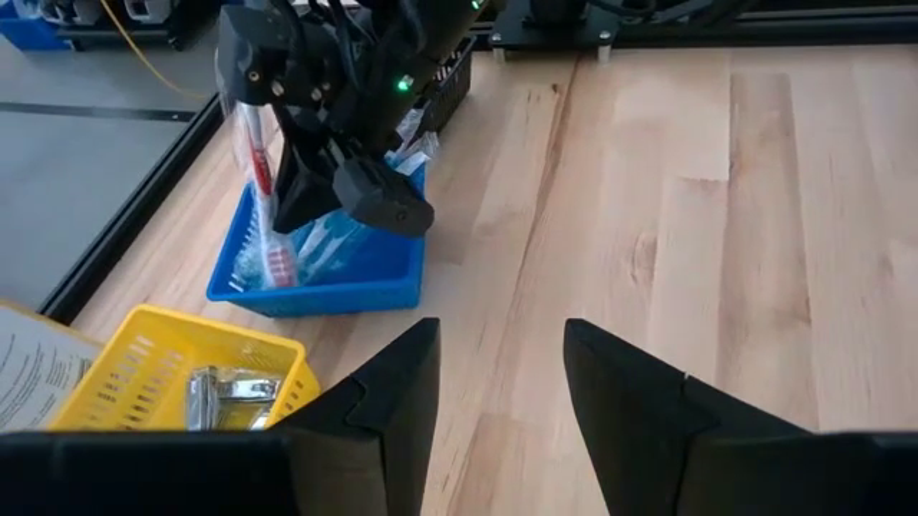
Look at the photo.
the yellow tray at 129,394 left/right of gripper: left
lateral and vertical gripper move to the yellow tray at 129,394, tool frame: 24.8 cm left, 14.6 cm down
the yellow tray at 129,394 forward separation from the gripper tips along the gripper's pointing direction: 17.8 cm
